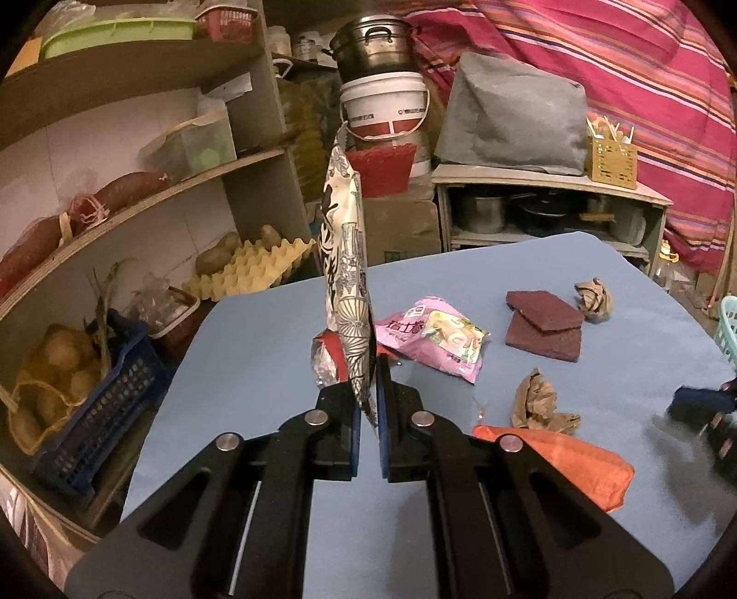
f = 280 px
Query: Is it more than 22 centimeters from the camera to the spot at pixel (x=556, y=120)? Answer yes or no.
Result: Yes.
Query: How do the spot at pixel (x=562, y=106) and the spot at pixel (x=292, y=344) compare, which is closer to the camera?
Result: Of the spot at pixel (x=562, y=106) and the spot at pixel (x=292, y=344), the one in front from the camera's view is the spot at pixel (x=292, y=344).
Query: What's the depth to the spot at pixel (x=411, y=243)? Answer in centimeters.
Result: In this image, the depth of the spot at pixel (x=411, y=243) is roughly 68.4 centimeters.
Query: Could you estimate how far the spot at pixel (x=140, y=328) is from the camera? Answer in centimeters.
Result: In this image, the depth of the spot at pixel (x=140, y=328) is roughly 34.3 centimeters.
